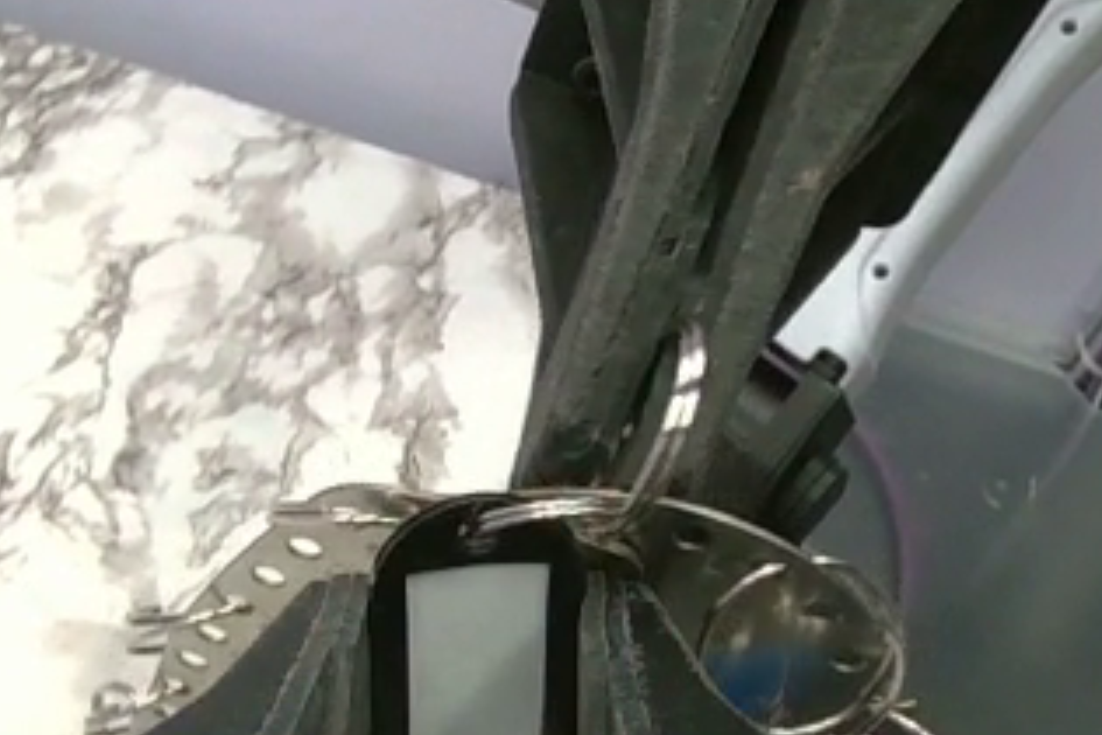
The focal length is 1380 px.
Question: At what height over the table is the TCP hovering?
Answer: 32.4 cm

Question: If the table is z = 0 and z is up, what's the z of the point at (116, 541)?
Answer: 0.0 cm

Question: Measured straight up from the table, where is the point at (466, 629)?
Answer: 33.1 cm

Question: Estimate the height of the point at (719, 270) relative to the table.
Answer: 36.0 cm

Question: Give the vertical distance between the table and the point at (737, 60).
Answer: 37.6 cm

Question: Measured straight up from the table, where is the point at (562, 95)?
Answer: 34.4 cm

